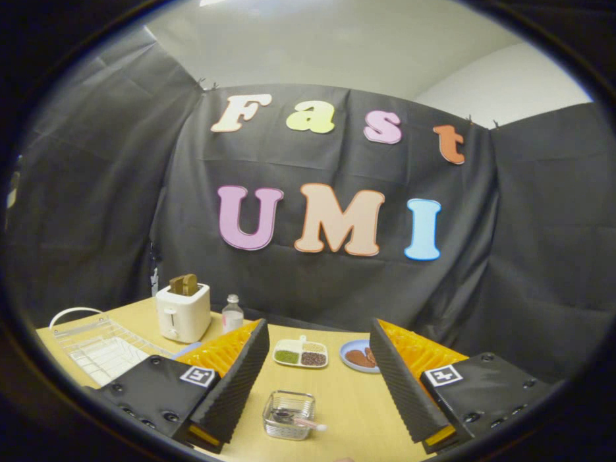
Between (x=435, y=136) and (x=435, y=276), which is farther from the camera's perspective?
(x=435, y=136)

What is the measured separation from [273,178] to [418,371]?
0.964 meters

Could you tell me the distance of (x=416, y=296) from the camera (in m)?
0.799

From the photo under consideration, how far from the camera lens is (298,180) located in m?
0.935

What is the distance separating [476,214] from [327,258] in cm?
76.7

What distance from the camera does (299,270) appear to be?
902 millimetres

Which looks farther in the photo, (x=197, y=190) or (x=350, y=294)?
(x=197, y=190)

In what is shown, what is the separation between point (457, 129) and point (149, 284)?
1982 millimetres

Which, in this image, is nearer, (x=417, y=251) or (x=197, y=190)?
(x=417, y=251)

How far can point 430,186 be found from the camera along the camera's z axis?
0.901 m

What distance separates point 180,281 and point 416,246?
927mm

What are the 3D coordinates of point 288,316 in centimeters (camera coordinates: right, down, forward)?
(-9.2, 43.3, 89.5)

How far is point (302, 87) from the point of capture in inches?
39.36

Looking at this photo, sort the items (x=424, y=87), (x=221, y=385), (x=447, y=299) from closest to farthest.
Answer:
(x=221, y=385)
(x=447, y=299)
(x=424, y=87)

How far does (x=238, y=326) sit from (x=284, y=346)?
165 mm

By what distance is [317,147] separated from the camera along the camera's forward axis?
949 millimetres

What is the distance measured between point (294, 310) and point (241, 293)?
0.260m

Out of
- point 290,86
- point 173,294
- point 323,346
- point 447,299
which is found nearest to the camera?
point 173,294

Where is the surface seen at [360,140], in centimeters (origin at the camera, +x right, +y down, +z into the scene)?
(24.3, -50.8, 94.7)

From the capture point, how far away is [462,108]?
105.2 cm

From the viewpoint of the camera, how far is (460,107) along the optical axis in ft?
3.511

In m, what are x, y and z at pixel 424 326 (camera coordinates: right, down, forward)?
(0.517, 0.494, 0.779)

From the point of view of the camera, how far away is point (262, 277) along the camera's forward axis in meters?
0.916
